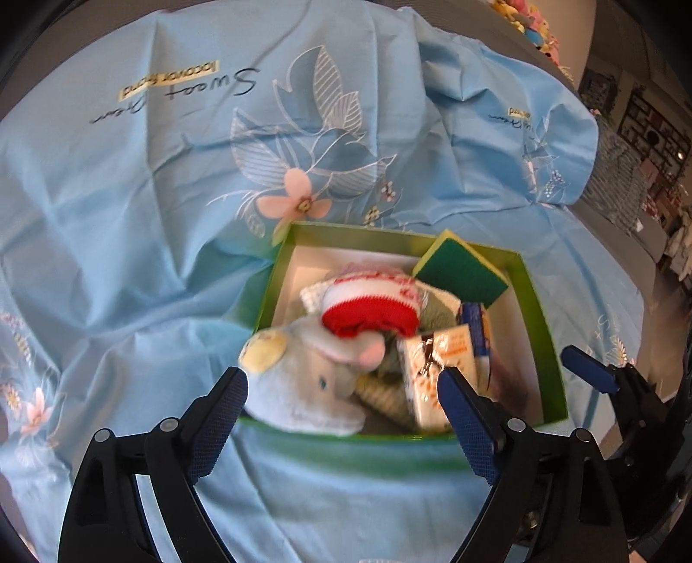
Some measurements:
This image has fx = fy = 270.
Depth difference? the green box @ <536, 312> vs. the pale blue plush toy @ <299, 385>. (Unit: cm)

Compared with the pale blue plush toy @ <299, 385>, the green box @ <536, 312> is farther from the lens by 8.9 cm.

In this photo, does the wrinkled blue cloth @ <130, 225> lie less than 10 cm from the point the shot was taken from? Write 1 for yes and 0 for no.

0

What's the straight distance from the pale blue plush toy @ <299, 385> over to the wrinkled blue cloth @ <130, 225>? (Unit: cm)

The pale blue plush toy @ <299, 385> and the wrinkled blue cloth @ <130, 225> are 21.5 cm apart.

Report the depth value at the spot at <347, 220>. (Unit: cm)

From where the picture was taken, the spot at <347, 220> is about 32.7 cm away.

